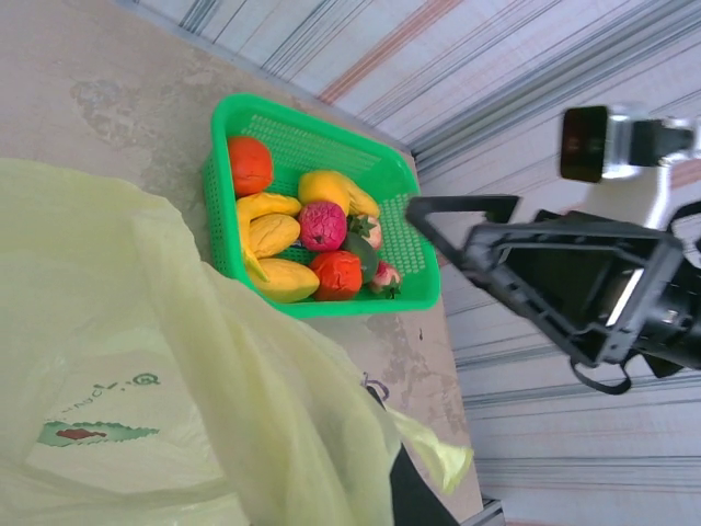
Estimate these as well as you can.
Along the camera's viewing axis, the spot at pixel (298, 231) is 21.9 inches out.
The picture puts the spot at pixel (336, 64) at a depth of 28.3 inches.
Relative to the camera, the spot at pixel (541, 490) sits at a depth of 29.0 inches.
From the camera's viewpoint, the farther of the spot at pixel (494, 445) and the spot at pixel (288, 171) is the spot at pixel (494, 445).
